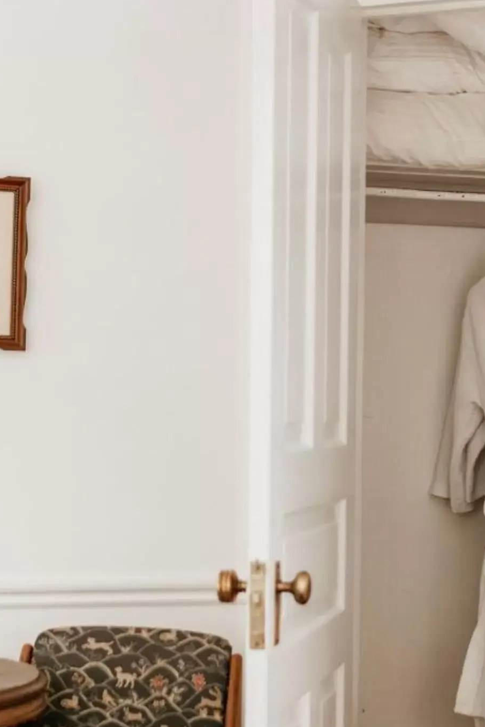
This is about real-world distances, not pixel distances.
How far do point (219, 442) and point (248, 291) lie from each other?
0.37 m

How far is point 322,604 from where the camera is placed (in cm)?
282

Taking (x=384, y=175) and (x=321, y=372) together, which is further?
(x=384, y=175)

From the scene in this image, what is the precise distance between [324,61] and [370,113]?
34.0 inches

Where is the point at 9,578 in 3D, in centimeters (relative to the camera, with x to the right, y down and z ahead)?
(-53, 49, 323)

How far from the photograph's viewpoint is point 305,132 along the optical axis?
2.66 m

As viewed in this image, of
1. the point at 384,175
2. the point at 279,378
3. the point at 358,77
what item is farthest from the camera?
the point at 384,175

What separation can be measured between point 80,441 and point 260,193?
1.10 metres

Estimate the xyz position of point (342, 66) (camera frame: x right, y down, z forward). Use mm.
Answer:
(210, -617, 2962)

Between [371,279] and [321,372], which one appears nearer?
[321,372]

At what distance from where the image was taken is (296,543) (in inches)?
103

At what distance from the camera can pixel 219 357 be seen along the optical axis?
3351 millimetres

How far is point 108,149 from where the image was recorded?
333 centimetres

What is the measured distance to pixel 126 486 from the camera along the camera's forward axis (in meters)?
3.29

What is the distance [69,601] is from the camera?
3.26m

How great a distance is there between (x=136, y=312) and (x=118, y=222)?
0.21m

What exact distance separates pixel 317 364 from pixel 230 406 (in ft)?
2.00

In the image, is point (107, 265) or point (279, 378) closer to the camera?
point (279, 378)

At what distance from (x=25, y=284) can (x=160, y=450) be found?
488mm

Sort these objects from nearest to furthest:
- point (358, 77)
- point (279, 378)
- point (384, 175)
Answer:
1. point (279, 378)
2. point (358, 77)
3. point (384, 175)

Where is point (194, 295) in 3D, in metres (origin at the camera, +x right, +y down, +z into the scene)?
(-0.11, -0.16, 3.35)

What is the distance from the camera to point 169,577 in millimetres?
3298

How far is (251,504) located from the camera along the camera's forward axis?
2.37 m
